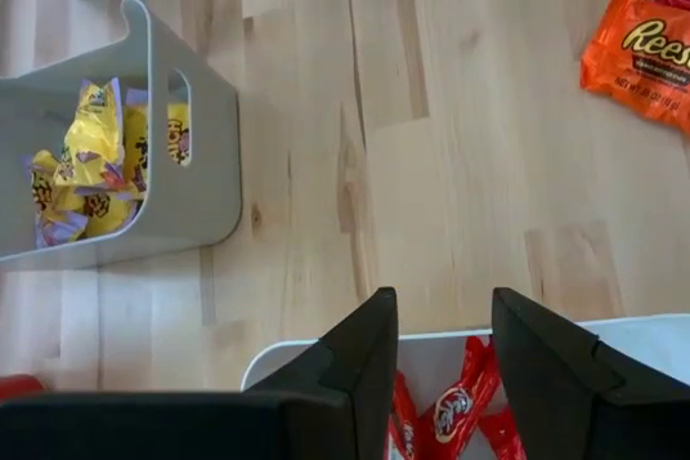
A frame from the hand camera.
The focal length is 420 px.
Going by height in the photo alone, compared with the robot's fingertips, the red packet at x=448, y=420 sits lower.
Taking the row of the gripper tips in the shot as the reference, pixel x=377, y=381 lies below it.
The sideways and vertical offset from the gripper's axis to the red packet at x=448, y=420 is 1.0cm to the right and 10.2cm down.
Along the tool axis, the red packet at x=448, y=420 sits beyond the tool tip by 6.5cm.
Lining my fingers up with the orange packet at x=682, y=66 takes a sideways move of 12.4cm to the right.
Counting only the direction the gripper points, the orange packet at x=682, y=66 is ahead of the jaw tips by 12.1cm.
